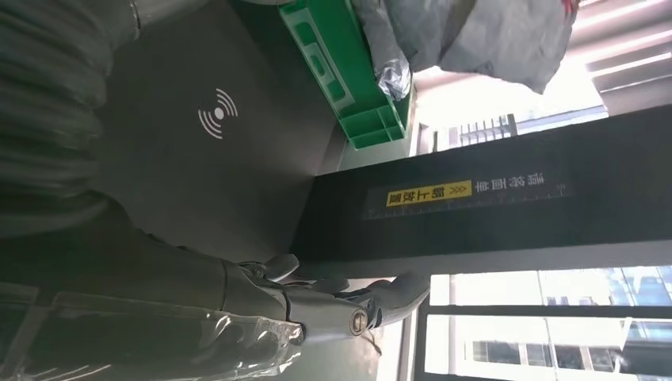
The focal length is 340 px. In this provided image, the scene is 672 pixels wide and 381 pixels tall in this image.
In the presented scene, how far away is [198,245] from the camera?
0.272 m

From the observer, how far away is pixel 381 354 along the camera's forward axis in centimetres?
62.0
